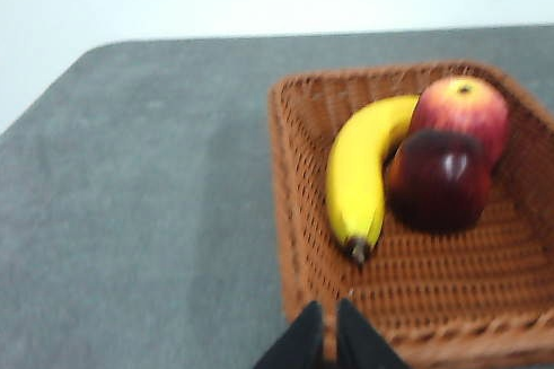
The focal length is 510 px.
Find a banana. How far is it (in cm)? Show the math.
Position in the image: (375, 129)
Edge pixels: (328, 163), (382, 178)
Size in the image = sqrt((382 - 328)^2 + (178 - 163)^2) = 56 px
Actual size ≈ 3.7 cm
Depth = focal length * actual size / size in the image = 510 * 3.7 / 56 = 33.7 cm
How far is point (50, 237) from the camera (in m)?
0.35
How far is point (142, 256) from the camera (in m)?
0.34
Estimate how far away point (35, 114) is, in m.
0.52
